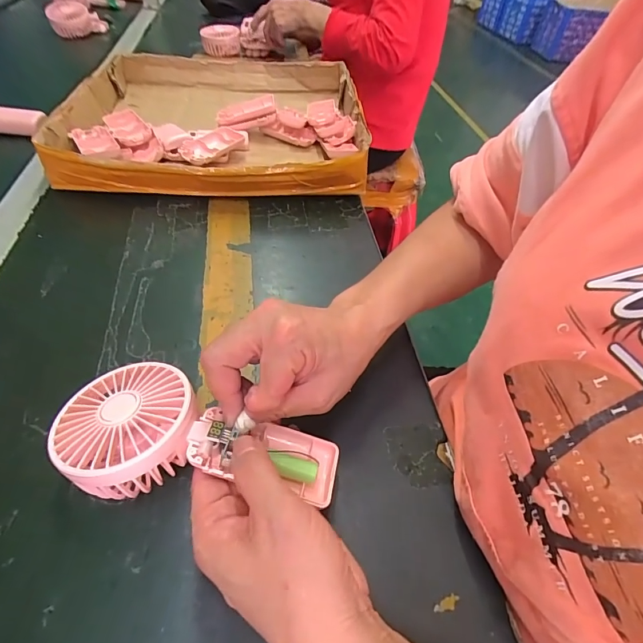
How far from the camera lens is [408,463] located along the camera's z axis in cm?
29.3

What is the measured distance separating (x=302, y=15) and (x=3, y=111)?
59.9 cm

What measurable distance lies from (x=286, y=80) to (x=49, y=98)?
67.7cm

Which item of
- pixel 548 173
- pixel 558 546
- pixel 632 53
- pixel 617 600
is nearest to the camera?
pixel 617 600

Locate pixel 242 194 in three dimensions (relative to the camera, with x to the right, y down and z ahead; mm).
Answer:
(-101, -162, 508)

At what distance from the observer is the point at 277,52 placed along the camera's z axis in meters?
0.986

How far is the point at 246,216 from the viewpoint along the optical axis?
49.8cm

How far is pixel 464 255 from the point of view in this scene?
0.323 m

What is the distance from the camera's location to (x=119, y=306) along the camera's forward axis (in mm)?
386

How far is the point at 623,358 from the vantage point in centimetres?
16.1

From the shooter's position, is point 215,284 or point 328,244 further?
point 328,244

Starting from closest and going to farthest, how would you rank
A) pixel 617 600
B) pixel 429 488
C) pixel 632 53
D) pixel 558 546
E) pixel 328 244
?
pixel 617 600 → pixel 558 546 → pixel 632 53 → pixel 429 488 → pixel 328 244

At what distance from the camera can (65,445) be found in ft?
0.800

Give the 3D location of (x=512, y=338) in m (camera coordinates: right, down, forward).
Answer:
(0.096, 0.009, 0.199)

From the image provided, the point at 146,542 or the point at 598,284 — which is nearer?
the point at 598,284

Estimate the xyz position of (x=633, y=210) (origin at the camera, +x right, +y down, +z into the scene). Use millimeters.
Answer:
(134, -48, 170)

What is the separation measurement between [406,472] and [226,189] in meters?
0.391

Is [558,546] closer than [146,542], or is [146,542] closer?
[558,546]

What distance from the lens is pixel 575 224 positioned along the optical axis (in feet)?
0.616

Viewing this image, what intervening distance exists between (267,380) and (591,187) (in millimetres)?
197

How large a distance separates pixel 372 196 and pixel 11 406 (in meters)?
0.935

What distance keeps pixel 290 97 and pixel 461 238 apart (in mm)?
552

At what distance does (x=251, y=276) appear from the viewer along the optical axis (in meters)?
0.423
